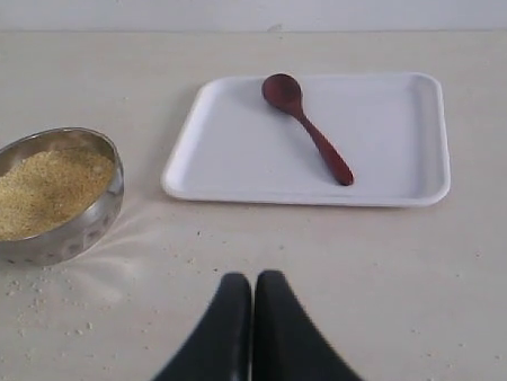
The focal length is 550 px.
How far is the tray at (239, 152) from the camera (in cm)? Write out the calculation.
Real span ≈ 26.0 cm
Opposite edges: (178, 139), (446, 139)
Apparent span = 446 − 178 = 268 px
Depth = focal length × real span ÷ apparent span = 550 × 26.0 ÷ 268 = 53.4 cm
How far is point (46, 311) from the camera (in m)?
0.446
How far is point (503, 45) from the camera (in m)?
0.627
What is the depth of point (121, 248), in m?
0.485
